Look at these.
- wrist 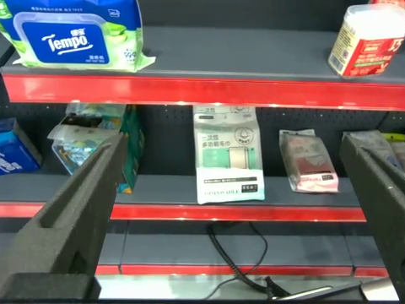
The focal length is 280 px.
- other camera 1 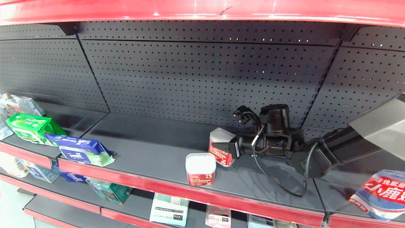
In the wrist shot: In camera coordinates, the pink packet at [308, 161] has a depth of 30.3 in.
